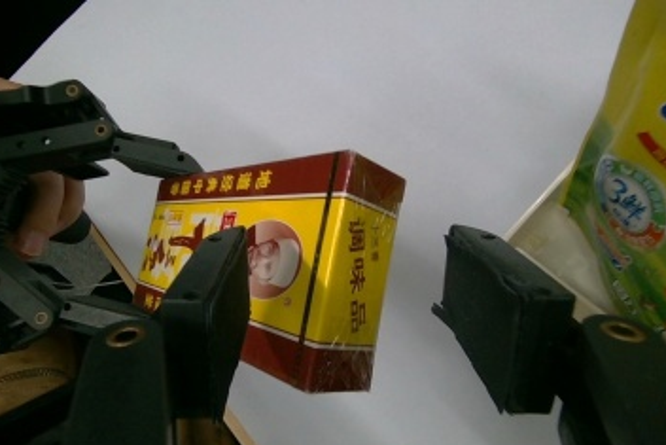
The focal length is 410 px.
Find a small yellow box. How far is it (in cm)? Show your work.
Location: (315, 203)
Opposite edges: (248, 361), (283, 162)
Size in the image = sqrt((283 - 248)^2 + (361 - 162)^2) = 202 px
Real size ≈ 6.0 cm
Depth = focal length * real size / size in the image = 410 * 6.0 / 202 = 12.2 cm
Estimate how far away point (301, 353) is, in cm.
10.8
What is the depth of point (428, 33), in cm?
33.4
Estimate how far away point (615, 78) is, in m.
0.149
